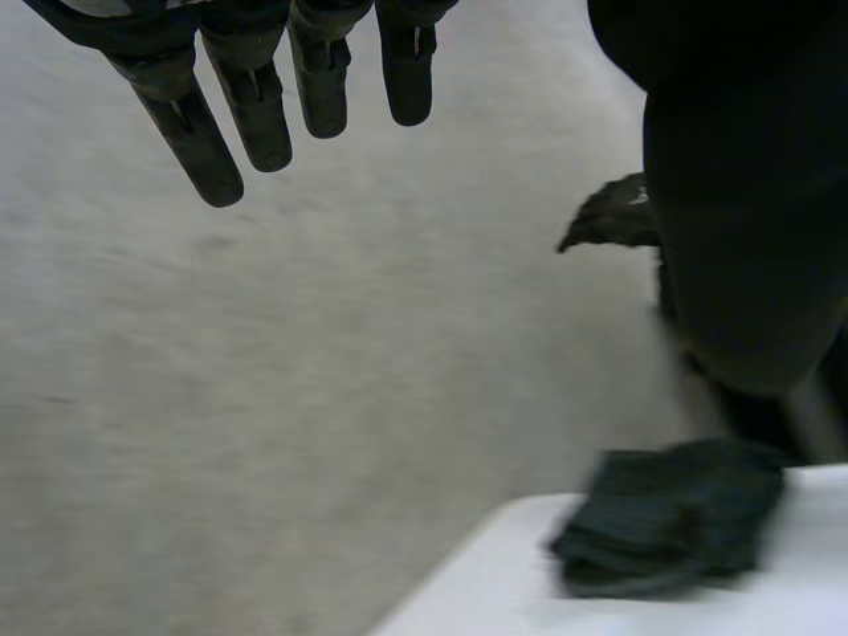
the dark folded cloth at 669,520 how wide
(in inches) Digits only. Answer: 9.0
camera to the bench at 489,591 distance pls
(in inches) Digits only. Answer: 26.2
I'm wondering how far the bench at 489,591 is from the dark folded cloth at 669,520. (in inches) Digits only. Answer: 10.3
Depth to the dark folded cloth at 669,520, please. (in inches) Digits only. Answer: 20.6
